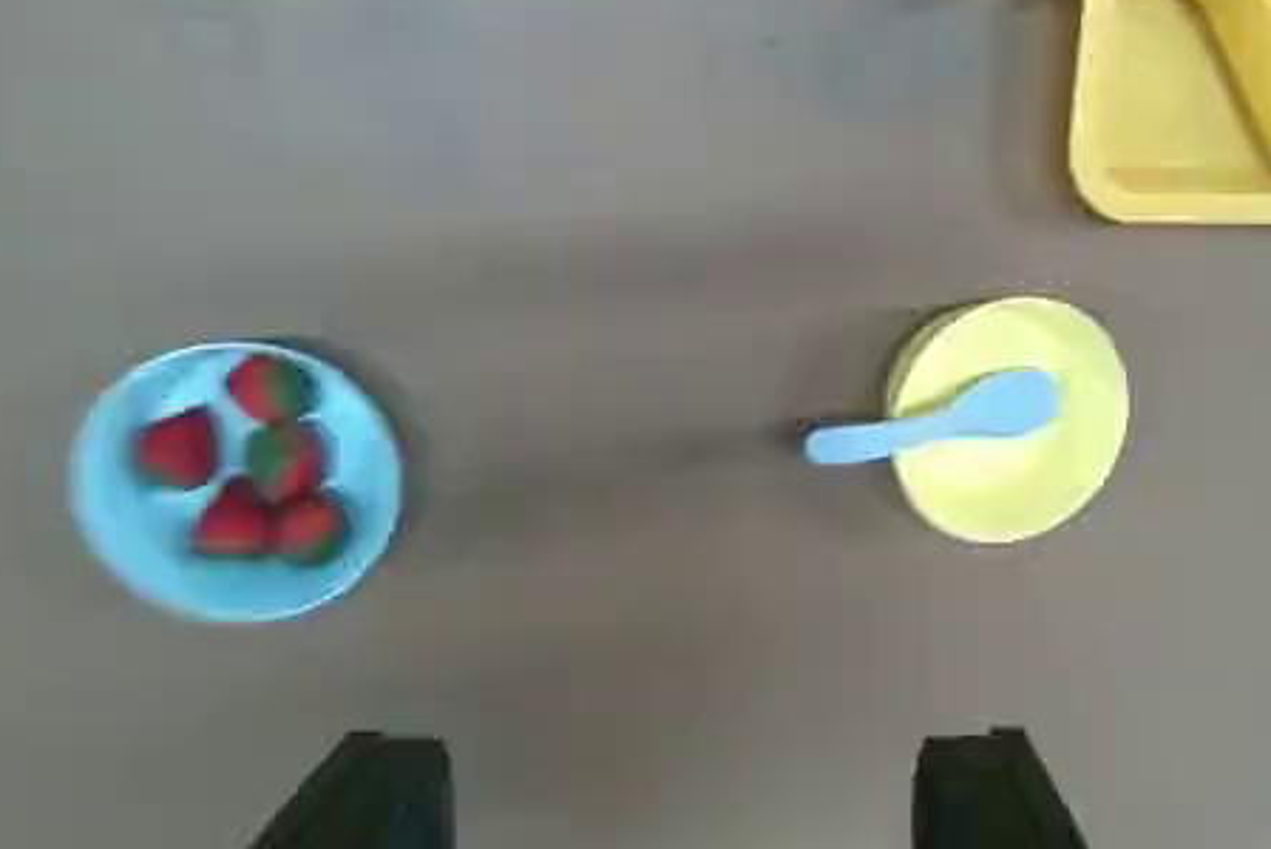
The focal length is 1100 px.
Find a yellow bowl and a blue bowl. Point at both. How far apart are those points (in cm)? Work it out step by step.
Yellow bowl: pixel (994, 492), depth ≈ 54.7 cm
Blue bowl: pixel (137, 523), depth ≈ 45.0 cm
Gap across the image ≈ 37.3 cm
Depth gap = 54.7 - 45.0 = 9.7 cm
Total distance = √(gap across the image² + depth gap²) = √(37.3² + 9.7²) = 38.5 cm
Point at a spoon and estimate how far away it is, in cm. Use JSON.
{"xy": [1008, 401], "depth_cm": 54.0}
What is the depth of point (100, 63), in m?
0.430
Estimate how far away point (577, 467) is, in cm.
51.9
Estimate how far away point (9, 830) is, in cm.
50.4
